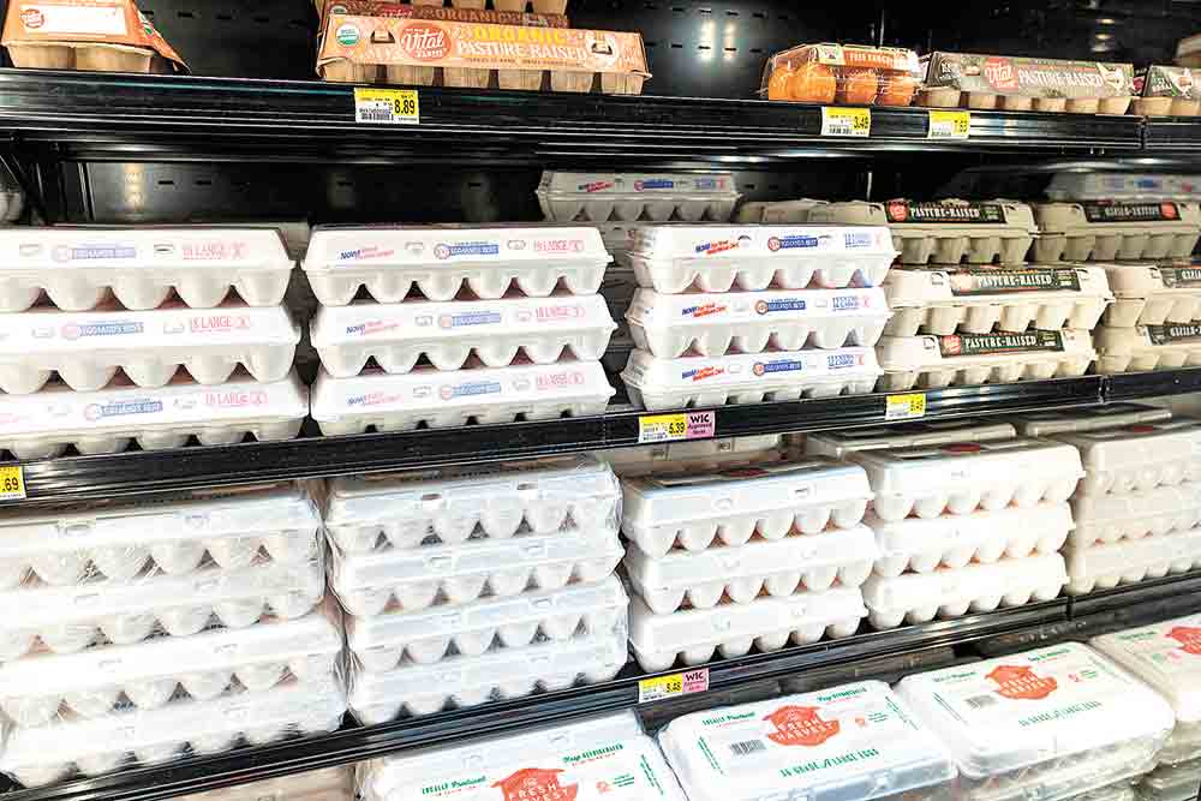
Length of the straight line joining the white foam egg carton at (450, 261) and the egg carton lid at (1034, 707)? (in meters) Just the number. 0.830
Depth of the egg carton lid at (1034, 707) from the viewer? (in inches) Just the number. 45.8
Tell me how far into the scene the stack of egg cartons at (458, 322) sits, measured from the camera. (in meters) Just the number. 0.961
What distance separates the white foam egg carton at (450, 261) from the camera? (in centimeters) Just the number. 94.8
